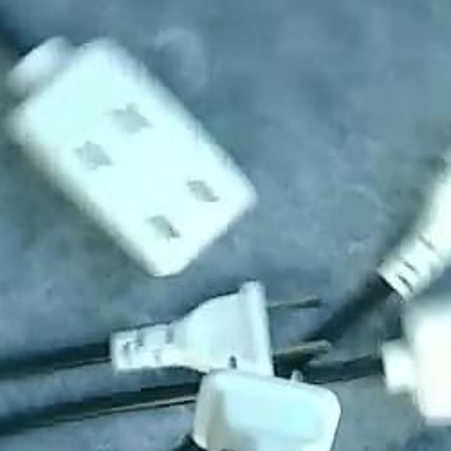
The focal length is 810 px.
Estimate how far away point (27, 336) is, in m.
0.198
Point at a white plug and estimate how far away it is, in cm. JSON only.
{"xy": [264, 423], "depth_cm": 13.3}
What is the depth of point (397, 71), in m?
0.211
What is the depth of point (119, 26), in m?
0.193
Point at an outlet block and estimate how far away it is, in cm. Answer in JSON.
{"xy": [130, 156], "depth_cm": 18.1}
